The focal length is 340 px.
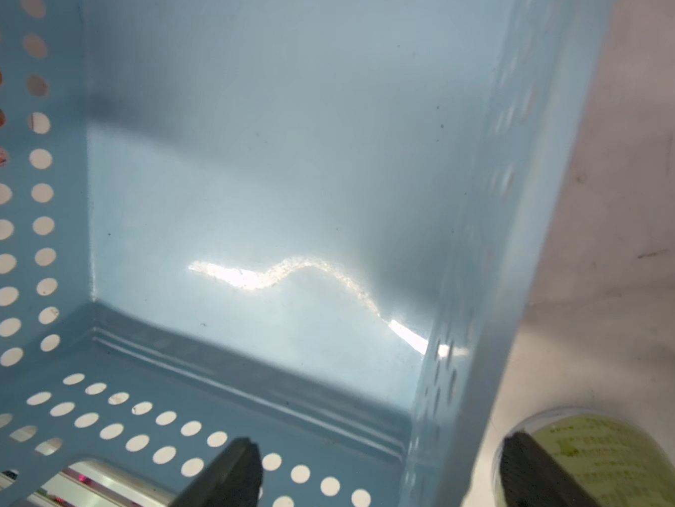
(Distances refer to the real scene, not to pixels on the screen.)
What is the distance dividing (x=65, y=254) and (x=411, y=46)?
0.652 feet

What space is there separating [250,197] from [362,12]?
0.286ft

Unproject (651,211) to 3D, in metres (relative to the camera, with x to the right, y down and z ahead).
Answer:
(0.116, -0.015, 0.112)

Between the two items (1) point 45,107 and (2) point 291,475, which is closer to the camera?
(2) point 291,475

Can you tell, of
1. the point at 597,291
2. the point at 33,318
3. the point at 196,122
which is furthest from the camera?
the point at 33,318

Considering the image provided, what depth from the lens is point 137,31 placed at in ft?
0.561

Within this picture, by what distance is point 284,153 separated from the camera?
156 millimetres

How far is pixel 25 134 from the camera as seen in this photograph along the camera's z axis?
17.0 cm

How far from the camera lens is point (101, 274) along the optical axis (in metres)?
0.208

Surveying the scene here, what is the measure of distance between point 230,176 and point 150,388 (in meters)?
0.107

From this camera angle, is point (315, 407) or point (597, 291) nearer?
point (597, 291)

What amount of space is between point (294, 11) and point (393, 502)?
19.4 centimetres

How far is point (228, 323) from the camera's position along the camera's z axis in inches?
7.31

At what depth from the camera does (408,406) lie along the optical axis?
15.6cm

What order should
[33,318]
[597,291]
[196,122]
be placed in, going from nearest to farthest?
[597,291]
[196,122]
[33,318]

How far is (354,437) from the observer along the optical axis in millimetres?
163

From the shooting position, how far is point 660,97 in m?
0.106

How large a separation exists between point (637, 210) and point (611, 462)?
85mm

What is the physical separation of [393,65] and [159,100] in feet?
0.371

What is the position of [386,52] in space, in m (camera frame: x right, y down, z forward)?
(0.020, -0.074, 0.133)

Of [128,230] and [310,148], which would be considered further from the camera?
[128,230]

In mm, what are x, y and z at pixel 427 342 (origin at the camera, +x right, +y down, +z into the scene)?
(41, 37, 147)

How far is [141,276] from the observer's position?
0.199 metres
